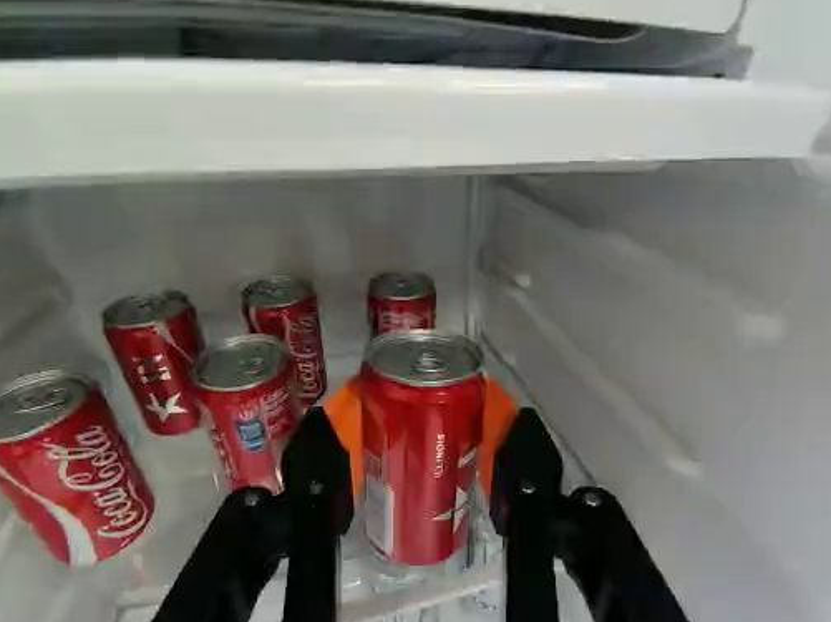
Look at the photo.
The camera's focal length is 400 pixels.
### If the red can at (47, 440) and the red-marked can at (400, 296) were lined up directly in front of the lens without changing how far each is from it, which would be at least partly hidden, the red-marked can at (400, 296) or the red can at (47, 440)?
the red-marked can

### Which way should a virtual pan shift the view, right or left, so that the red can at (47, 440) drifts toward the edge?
right

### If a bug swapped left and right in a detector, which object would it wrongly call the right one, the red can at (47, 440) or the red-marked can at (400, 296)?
the red can

